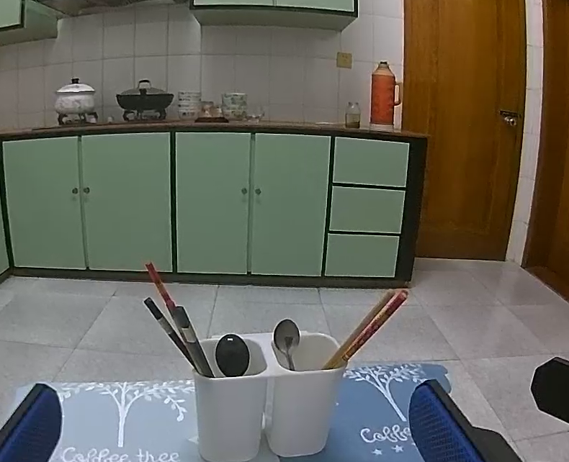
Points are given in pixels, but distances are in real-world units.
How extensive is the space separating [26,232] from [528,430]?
239.2cm

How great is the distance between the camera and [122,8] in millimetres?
2236

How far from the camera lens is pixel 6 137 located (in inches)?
73.86

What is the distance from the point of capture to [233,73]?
2.391 meters

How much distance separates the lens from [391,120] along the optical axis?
2138 mm

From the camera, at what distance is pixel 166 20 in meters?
2.279

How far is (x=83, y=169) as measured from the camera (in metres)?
1.959

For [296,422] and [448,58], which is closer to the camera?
[296,422]

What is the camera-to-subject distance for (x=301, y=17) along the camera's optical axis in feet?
6.787

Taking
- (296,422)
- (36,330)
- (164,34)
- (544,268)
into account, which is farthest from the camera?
(544,268)

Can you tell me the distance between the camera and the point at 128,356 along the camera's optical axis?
4.820ft

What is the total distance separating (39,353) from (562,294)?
2686 millimetres

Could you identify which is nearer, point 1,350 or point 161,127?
point 1,350

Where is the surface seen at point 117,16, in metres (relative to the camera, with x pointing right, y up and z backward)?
(-0.944, 1.286, -2.245)

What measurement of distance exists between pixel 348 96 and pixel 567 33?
5.264ft

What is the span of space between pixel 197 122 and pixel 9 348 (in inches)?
50.26

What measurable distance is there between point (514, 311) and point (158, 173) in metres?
1.889

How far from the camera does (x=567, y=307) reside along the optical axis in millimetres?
2078

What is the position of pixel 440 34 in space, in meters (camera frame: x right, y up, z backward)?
(0.970, 1.198, -2.387)

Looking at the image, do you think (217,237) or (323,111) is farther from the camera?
(323,111)

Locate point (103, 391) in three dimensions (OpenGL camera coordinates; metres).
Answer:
(-0.231, -0.206, -0.508)

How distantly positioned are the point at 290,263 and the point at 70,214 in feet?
3.693

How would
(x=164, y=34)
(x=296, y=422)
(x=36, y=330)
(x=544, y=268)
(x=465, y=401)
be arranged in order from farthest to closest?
(x=544, y=268)
(x=164, y=34)
(x=36, y=330)
(x=465, y=401)
(x=296, y=422)
